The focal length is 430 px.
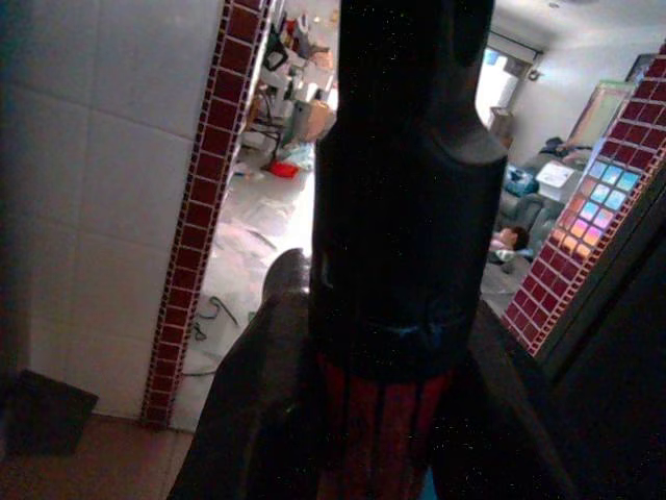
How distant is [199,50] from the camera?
65.8cm

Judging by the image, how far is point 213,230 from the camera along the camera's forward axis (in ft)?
2.653

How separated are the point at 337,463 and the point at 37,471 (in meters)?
1.052

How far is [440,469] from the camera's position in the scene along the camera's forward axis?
0.065 m

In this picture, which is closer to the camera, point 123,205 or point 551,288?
point 123,205

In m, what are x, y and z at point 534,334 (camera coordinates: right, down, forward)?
(0.516, 0.225, 1.090)

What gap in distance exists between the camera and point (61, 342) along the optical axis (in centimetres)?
89.0

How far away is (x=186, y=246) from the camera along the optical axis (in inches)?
32.03

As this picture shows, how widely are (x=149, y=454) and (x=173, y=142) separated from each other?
2.273ft

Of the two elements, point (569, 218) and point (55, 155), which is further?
point (569, 218)

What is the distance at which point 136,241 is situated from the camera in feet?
2.629

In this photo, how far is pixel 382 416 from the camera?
62mm

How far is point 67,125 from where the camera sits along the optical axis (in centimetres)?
69.6

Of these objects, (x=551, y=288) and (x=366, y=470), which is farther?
(x=551, y=288)

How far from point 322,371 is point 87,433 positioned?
1098 mm

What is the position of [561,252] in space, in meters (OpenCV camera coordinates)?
(0.581, 0.012, 1.079)

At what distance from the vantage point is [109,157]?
0.725 meters

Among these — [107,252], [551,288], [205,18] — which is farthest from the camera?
[551,288]

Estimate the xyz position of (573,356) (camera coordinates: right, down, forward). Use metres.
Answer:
(0.620, 0.282, 1.090)

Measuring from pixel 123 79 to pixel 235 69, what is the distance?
0.179m

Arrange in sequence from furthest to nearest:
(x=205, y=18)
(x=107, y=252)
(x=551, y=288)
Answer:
(x=551, y=288) > (x=107, y=252) > (x=205, y=18)

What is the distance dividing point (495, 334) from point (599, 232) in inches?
43.42

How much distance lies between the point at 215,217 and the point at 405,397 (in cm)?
77.3
